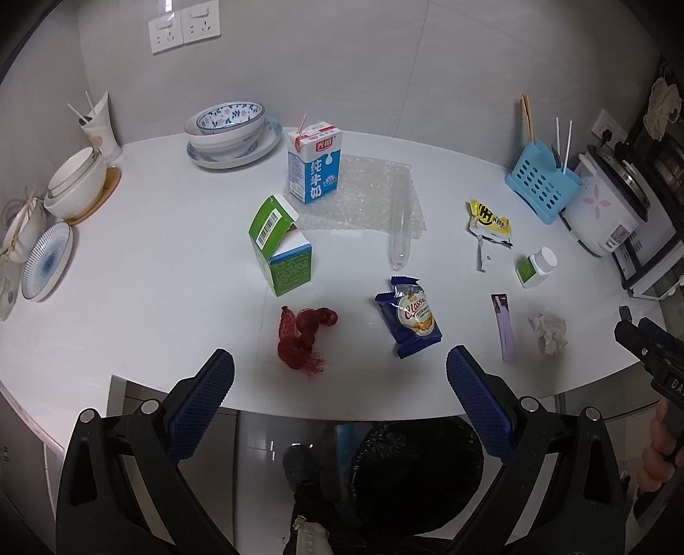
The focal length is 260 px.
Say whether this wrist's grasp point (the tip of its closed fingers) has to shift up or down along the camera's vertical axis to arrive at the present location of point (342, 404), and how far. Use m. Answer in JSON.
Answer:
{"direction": "down", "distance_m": 0.097}

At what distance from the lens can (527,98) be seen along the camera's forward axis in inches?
13.47

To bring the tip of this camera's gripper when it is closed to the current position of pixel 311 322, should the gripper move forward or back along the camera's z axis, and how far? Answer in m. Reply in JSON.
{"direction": "forward", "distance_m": 0.150}

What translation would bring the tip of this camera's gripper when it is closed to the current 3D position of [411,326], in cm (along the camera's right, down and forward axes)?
(7.7, 1.5, 14.3)

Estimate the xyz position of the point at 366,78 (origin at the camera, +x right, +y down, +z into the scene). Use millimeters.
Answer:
(53, -399, 407)

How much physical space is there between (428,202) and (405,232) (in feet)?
0.308

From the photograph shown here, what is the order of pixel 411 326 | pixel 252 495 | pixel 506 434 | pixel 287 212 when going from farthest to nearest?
pixel 252 495 → pixel 411 326 → pixel 287 212 → pixel 506 434

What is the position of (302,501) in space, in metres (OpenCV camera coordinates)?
(-0.131, 0.784, 0.683)

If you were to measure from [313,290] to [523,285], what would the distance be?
1.105ft

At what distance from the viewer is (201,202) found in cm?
38.0

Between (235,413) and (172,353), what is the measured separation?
29.25 inches

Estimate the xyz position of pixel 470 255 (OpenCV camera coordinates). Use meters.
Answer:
(0.207, -0.040, 0.378)

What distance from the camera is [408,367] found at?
0.284 meters

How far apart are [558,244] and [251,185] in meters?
0.645

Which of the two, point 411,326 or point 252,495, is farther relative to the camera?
point 252,495

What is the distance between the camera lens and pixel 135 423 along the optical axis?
5.1cm

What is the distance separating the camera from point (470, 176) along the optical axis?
1.628 feet

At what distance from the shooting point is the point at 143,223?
1.148 ft

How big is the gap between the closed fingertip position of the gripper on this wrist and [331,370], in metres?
0.158

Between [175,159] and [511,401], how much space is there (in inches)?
24.75

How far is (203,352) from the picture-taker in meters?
0.267

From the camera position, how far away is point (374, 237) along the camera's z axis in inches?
14.68

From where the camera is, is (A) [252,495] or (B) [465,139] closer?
(B) [465,139]

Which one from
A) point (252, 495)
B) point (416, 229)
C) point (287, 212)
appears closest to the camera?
point (287, 212)

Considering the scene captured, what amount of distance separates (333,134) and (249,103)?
0.840 feet

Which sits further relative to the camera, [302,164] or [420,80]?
[420,80]

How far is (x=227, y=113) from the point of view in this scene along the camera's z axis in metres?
0.423
